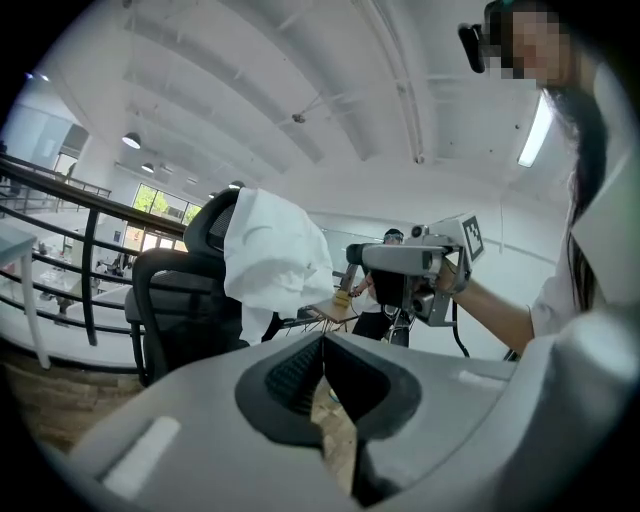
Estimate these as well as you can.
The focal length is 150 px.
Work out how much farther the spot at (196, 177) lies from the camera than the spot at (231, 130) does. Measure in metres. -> 1.62 meters
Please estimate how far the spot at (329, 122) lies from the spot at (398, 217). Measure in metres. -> 2.09 meters
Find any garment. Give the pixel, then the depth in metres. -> (272, 254), 0.22 meters
